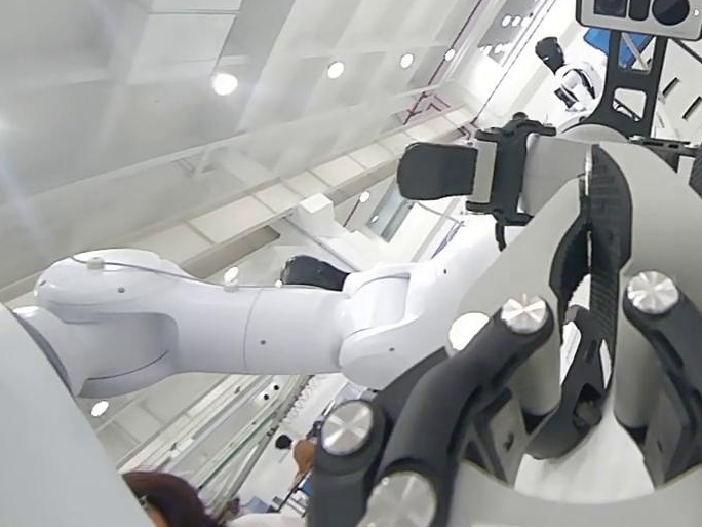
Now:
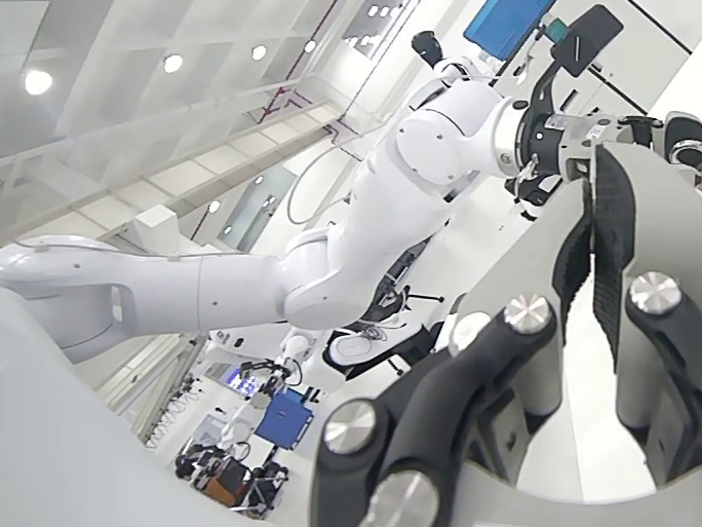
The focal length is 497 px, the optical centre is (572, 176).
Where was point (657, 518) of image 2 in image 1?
on the gripper
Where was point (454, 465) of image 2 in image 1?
on the gripper
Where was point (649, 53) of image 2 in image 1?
out of view
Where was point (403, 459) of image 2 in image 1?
on the gripper
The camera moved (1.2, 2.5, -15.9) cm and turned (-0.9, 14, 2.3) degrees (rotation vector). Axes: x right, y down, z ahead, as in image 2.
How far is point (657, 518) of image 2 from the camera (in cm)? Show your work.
Same point in image 1: it moves with the camera, so can't triangulate
Depth by eye ≈ 5.7 cm
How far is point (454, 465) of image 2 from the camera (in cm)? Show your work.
Same point in image 1: it moves with the camera, so can't triangulate
Depth by eye ≈ 6.3 cm
